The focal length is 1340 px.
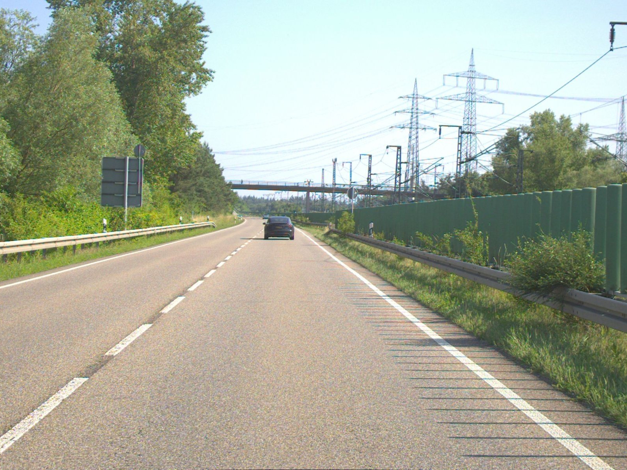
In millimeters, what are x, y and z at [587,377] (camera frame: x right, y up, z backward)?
(2399, -1240, -11794)

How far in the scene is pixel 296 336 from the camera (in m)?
16.6

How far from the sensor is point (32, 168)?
6521 cm

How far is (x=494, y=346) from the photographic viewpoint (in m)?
15.9

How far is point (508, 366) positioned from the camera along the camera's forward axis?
1375 cm

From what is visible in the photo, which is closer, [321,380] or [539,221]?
[321,380]

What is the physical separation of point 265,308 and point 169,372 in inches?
336

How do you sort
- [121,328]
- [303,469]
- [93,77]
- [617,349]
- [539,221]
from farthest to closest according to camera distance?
[93,77] > [539,221] > [121,328] > [617,349] > [303,469]

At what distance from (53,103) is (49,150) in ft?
7.43

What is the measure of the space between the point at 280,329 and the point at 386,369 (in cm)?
454

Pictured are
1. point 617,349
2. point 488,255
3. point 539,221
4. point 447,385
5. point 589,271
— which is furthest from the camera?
point 488,255

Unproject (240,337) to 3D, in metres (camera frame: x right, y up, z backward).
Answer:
(-0.90, -1.24, -16.46)

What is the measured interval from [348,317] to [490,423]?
9756 mm

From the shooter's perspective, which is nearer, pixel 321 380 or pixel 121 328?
pixel 321 380

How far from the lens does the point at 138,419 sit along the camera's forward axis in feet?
32.7

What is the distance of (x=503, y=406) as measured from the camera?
10.8m

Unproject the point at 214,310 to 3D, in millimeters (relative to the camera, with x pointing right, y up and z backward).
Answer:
(-1530, -1155, -20648)

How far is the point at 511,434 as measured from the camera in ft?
31.1

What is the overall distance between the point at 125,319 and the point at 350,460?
10.8 meters

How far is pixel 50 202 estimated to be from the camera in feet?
192

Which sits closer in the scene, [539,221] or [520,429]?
[520,429]

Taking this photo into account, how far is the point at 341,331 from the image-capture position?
1748 cm

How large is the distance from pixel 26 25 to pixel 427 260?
38437mm
